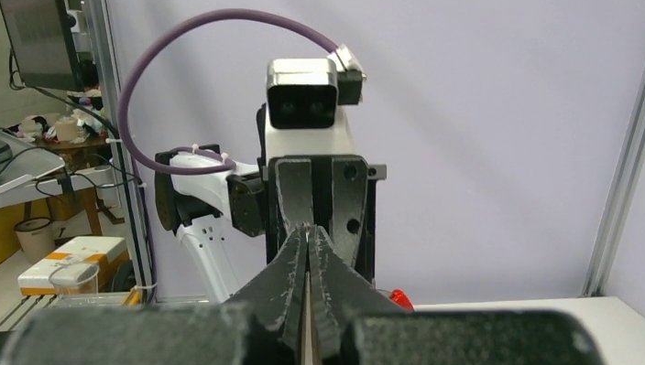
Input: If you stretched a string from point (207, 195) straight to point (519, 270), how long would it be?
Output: Roughly 75.9 cm.
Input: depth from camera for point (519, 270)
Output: Roughly 91.3 cm.
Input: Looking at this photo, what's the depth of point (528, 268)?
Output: Roughly 91.3 cm.
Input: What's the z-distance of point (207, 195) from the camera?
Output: Roughly 47.6 cm.
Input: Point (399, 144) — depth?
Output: Roughly 79.3 cm.
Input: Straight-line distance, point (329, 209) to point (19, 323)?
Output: Roughly 85.0 cm.
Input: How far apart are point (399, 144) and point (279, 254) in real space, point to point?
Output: Roughly 70.7 cm.
